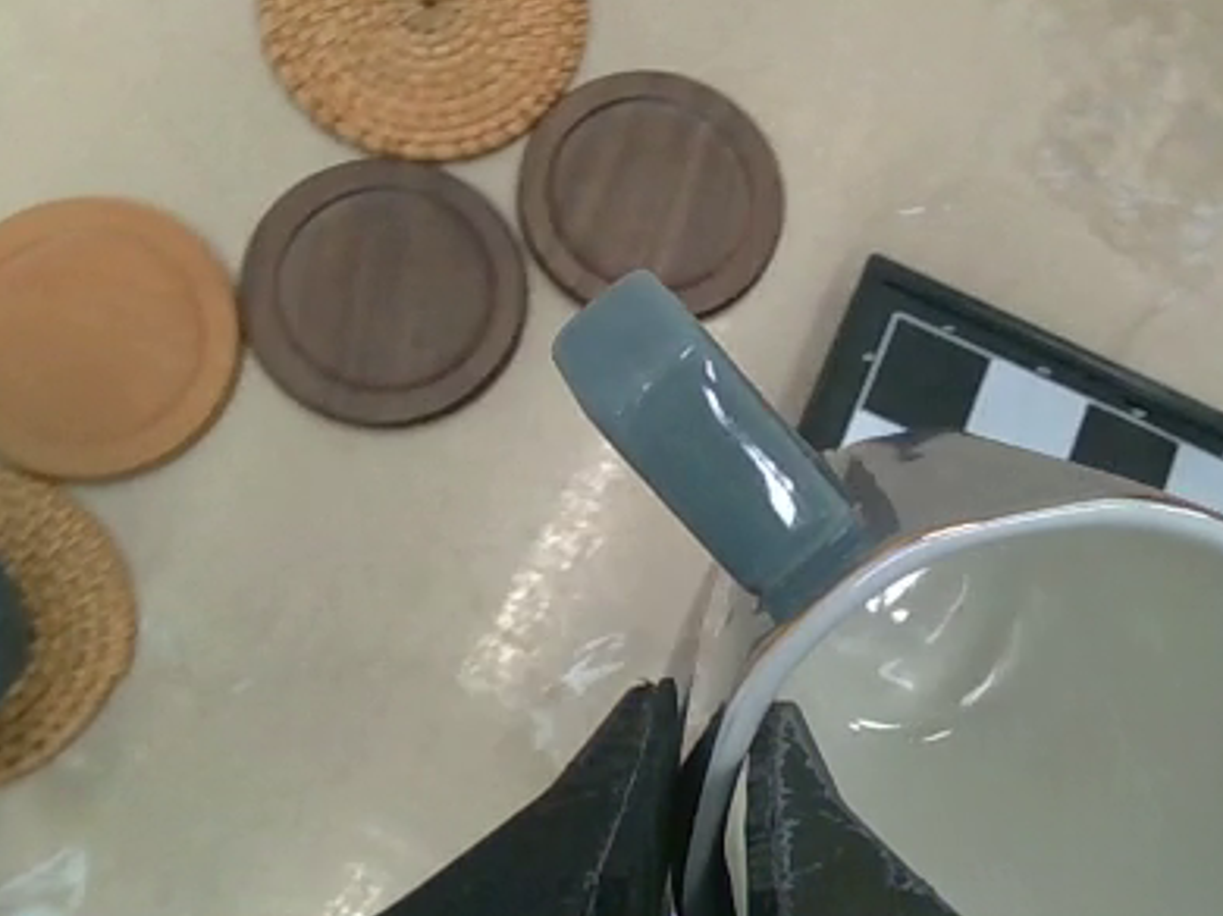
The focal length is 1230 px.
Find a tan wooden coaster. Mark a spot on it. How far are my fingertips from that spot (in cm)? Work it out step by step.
Where the fingertips would meet: pixel (714, 723), depth ≈ 14.8 cm
Tan wooden coaster: pixel (83, 337), depth ≈ 37.6 cm
Ahead = object depth - fingertip depth = 37.6 - 14.8 = 22.8 cm
Right of the fingertips ≈ -20.9 cm
Down from the fingertips ≈ -8.1 cm
Total distance = sqrt(ahead^2 + right^2 + down^2) = sqrt(22.8^2 + (-20.9)^2 + (-8.1)^2) = 32.0 cm
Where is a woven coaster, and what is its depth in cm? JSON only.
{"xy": [424, 7], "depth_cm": 41.1}
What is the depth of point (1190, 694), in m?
0.155
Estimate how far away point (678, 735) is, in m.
0.138
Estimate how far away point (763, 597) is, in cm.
13.2
